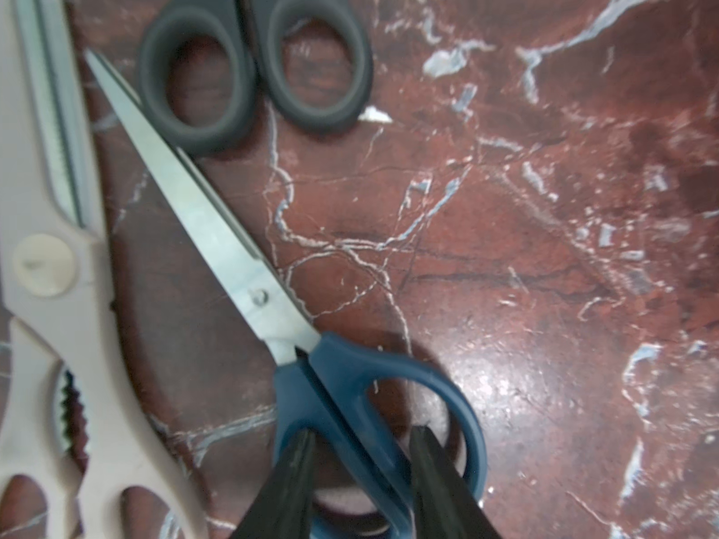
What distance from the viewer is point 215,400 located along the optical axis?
0.100 meters

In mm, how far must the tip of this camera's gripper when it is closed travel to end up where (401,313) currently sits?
39

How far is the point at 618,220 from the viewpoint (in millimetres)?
100

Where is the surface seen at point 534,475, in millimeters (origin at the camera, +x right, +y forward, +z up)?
(63, 109, -70)

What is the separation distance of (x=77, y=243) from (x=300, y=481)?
0.286ft

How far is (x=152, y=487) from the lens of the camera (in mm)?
94

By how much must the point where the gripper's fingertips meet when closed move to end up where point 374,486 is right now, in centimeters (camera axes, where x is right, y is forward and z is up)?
(0.4, -0.1, -1.3)

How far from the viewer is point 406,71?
0.092 m

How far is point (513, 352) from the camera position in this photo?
0.103 m

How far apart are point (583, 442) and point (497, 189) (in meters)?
0.091

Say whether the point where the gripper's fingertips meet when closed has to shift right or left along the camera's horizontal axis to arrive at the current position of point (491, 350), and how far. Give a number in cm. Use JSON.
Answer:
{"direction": "right", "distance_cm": 4.4}

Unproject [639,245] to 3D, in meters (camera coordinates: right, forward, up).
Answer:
(0.095, 0.101, 0.008)

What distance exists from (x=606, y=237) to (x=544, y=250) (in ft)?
0.071

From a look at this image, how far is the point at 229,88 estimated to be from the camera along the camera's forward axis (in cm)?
9.0

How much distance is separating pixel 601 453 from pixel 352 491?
9.1cm

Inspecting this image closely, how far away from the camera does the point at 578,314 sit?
103 mm

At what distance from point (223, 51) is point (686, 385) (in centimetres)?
18.8

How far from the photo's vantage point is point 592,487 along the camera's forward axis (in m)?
0.110

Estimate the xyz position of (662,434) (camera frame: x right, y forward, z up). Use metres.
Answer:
(0.111, 0.109, -0.057)

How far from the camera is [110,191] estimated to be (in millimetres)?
92

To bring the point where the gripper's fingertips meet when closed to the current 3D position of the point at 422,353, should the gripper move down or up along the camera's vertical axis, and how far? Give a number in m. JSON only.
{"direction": "up", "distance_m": 0.023}

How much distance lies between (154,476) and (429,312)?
98 millimetres
